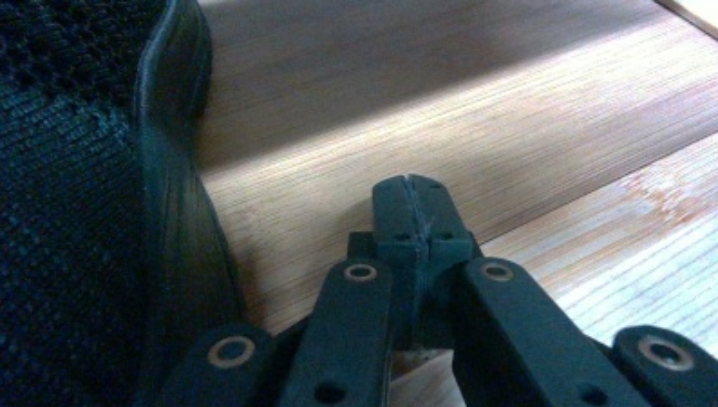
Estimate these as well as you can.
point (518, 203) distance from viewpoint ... 12.1 centimetres.
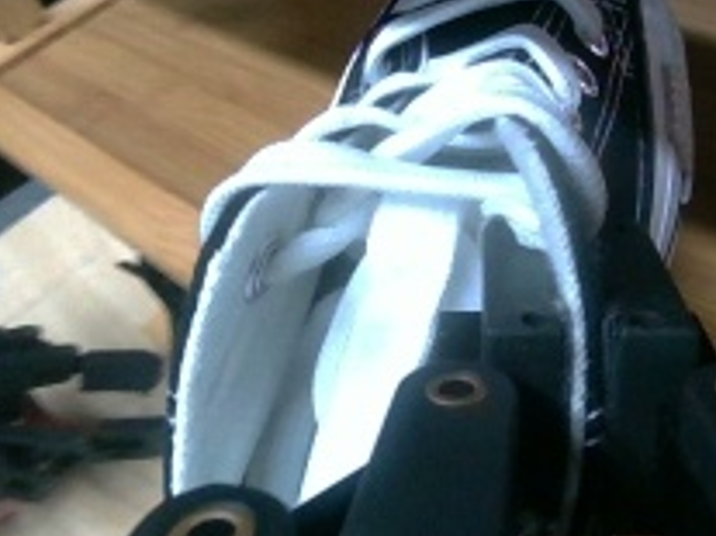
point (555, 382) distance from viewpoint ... 8.0 centimetres.
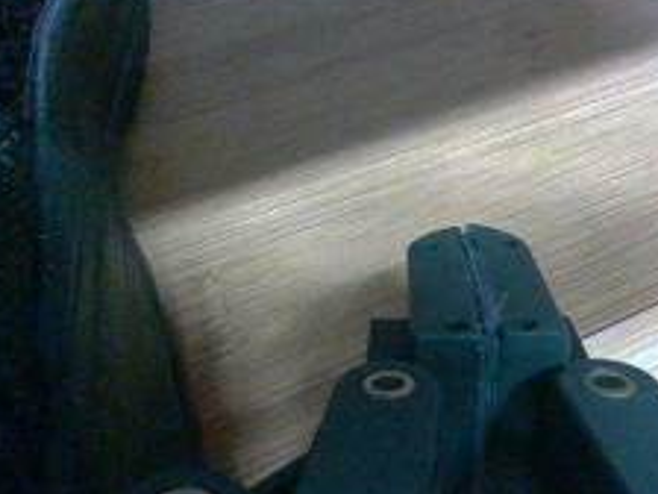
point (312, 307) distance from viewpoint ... 11.9 centimetres.
